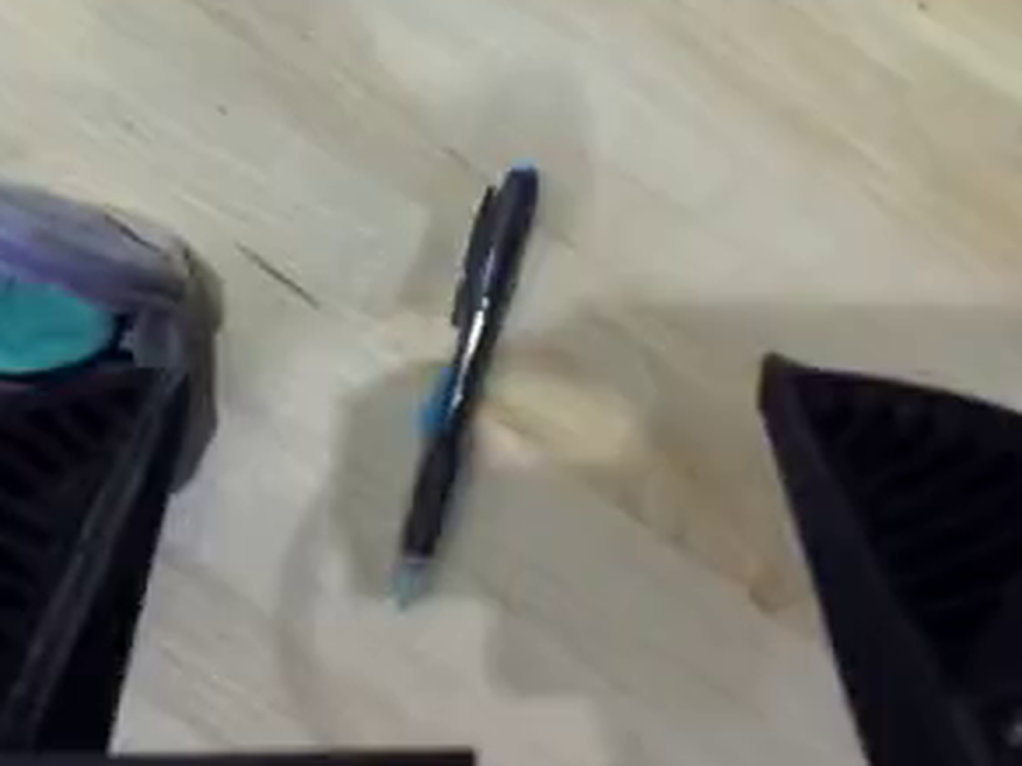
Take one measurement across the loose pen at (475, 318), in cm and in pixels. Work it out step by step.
Actual size: about 14.3 cm
Edge pixels: (399, 594), (518, 166)
Size in the image = sqrt((518 - 399)^2 + (594 - 166)^2) = 444 px
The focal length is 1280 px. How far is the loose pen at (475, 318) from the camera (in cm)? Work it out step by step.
Depth = focal length * actual size / size in the image = 1280 * 14.3 / 444 = 41.2 cm
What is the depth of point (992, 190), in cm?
41.4
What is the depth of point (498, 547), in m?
0.412
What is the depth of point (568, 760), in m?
0.406
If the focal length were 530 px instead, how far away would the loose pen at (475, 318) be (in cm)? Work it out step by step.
Depth = focal length * actual size / size in the image = 530 * 14.3 / 444 = 17.1 cm
